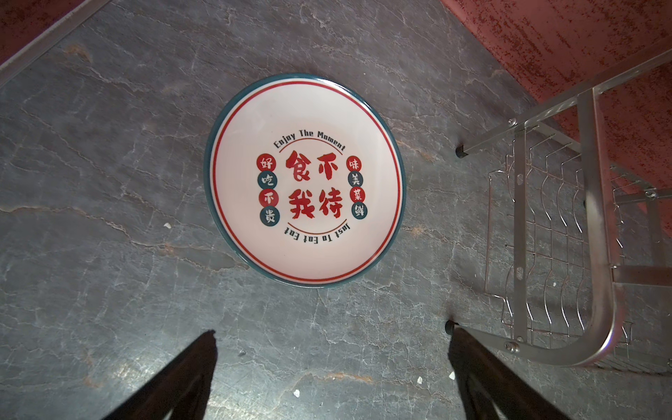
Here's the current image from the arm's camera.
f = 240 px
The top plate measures 7.8 in across.
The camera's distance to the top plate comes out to 9.7 in.
